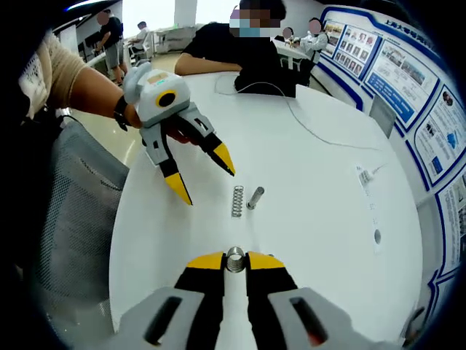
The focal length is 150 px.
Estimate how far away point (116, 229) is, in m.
0.20
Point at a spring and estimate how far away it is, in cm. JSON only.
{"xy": [238, 191], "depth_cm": 26.4}
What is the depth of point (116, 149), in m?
1.14
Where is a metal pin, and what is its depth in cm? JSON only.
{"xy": [258, 193], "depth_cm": 20.9}
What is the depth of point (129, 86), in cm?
12.4
